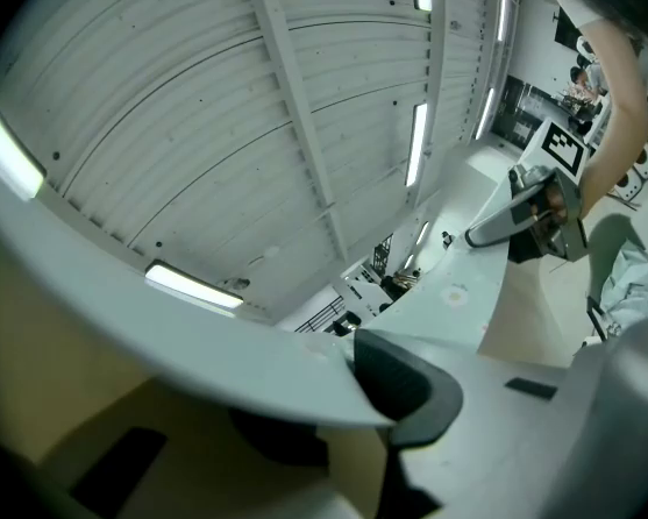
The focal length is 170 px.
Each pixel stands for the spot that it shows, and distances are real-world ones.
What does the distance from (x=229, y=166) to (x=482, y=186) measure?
454.9cm

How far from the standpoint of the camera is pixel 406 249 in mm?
4681

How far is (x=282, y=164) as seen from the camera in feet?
5.061

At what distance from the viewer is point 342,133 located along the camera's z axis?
5.219ft

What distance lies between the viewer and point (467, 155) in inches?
112.49

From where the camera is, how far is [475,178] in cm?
279.6

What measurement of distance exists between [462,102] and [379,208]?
2.782 metres

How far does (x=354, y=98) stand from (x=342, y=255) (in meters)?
2.448

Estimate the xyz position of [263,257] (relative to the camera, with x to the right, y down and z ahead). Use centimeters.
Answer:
(-67.7, -1.5, 192.7)

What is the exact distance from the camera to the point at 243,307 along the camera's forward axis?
273.3 centimetres

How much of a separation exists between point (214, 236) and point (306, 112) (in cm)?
145.9

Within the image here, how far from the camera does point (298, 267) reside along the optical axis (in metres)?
2.998

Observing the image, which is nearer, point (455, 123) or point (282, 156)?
point (282, 156)

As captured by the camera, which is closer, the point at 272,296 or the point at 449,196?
the point at 272,296

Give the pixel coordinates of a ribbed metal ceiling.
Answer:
(200,102)

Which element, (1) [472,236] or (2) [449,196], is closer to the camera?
(1) [472,236]

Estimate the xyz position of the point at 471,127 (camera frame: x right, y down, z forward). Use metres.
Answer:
(3.440, -3.101, 2.638)

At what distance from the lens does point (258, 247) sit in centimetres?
215.9
